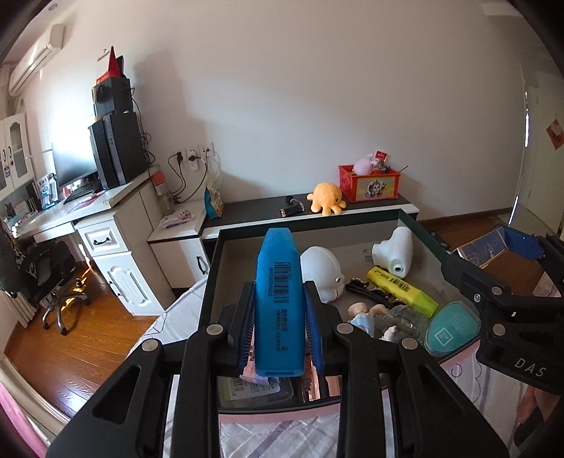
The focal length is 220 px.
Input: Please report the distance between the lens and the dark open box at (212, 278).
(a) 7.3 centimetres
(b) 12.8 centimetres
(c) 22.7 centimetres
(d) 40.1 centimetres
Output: c
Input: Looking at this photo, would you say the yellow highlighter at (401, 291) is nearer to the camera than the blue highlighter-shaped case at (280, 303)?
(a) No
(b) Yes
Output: a
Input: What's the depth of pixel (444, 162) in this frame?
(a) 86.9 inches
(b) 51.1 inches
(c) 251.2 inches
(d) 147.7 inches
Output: b
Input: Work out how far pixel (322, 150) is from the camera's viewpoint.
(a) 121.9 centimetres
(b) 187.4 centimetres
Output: a
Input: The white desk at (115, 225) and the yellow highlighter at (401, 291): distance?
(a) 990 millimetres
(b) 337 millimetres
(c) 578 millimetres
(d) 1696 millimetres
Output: a
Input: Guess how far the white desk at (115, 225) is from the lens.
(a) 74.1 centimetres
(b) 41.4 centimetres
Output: a
